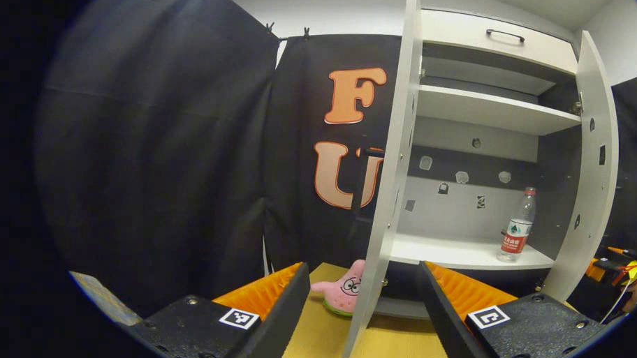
Quick check: how far is the spot at pixel <398, 242> from the spot at pixel <203, 100> (centimeters)?
Answer:
approximately 84 cm
Can you tell how far the spot at pixel <419, 200> is from the camera (centimeters)?
Answer:
approximately 70 cm
Now find how far the spot at pixel <306, 70> is from the spot at pixel <473, 224>. Use centimeters.
Answer:
approximately 111 cm
Estimate the true distance between the spot at pixel <357, 123> and the spot at pixel <522, 285>. Use centimeters.
Answer:
approximately 95 cm
The spot at pixel <522, 285> and the spot at pixel <357, 123>: how much farther off is the second one (centimeters)?
Answer:
approximately 52 cm
Find the depth of the spot at pixel <398, 242>. Use centimeters.
Answer:
approximately 56 cm
Please report the distance between the lens and the spot at pixel <203, 100>. Use centimeters.
Answer:
approximately 70 cm
